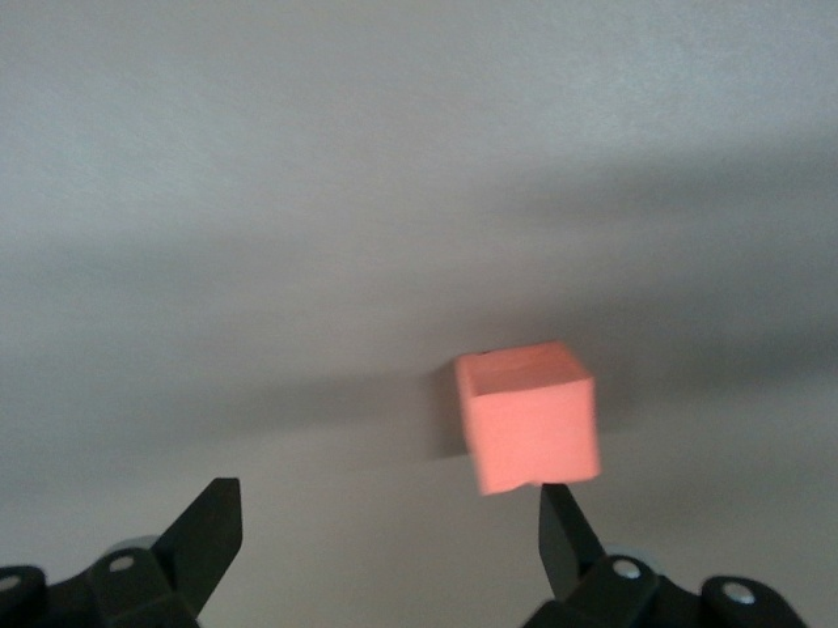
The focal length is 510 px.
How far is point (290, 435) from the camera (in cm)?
32.0
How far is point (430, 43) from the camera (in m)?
0.259
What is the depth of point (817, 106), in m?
0.274
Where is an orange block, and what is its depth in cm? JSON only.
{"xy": [525, 395], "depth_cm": 25.1}
